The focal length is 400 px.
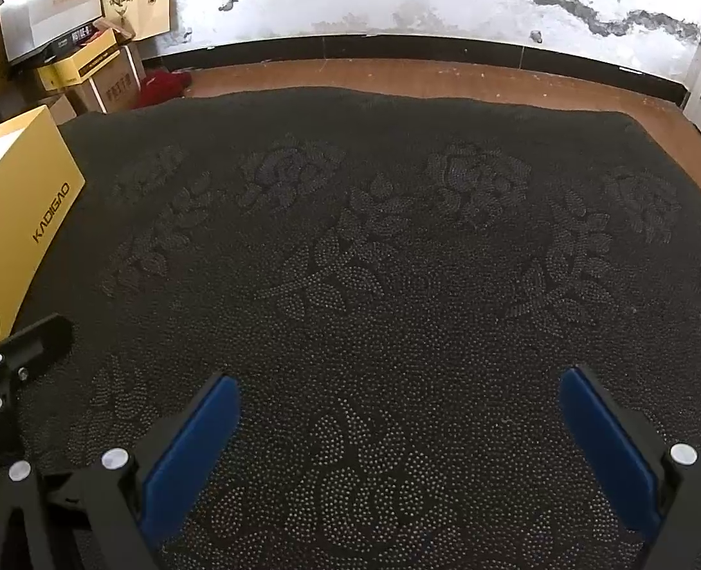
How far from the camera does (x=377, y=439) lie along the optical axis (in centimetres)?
20.2

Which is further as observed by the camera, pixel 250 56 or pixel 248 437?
pixel 250 56

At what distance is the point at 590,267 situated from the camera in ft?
0.813

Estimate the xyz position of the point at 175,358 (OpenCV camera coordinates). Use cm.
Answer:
(-11.6, 4.8, 23.9)

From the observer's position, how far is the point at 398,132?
0.352 m

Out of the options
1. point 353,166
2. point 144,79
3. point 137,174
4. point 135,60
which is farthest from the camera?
point 144,79

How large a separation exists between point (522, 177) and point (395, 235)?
13.0 cm

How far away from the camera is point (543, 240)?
0.265 metres

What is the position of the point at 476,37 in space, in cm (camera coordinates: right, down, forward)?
(46.0, -95.1, 123.9)

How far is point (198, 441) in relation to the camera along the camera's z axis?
0.088 metres

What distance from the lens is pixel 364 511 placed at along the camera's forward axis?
180 mm

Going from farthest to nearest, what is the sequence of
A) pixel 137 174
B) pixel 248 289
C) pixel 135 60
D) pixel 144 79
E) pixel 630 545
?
1. pixel 144 79
2. pixel 135 60
3. pixel 137 174
4. pixel 248 289
5. pixel 630 545

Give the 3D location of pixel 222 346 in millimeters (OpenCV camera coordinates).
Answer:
(-83, 39, 241)

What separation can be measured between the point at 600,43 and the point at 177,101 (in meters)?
1.545

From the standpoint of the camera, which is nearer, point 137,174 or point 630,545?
point 630,545

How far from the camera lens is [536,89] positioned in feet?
3.964

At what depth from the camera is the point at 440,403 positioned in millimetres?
209

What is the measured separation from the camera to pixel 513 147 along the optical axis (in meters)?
0.330

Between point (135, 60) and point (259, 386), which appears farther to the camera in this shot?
point (135, 60)

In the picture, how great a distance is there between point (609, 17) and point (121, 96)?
6.397ft

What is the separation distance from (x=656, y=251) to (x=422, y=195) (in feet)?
0.668

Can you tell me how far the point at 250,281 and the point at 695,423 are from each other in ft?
1.049

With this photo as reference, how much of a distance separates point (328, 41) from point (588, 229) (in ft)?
4.780
